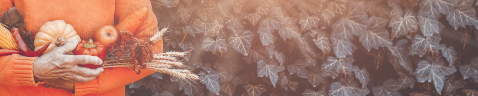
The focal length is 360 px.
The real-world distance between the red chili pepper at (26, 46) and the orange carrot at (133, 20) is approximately 258 millimetres.
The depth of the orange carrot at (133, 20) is 946 millimetres.
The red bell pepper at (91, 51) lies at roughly 850 millimetres from the camera.
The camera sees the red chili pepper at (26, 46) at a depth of 868 millimetres.
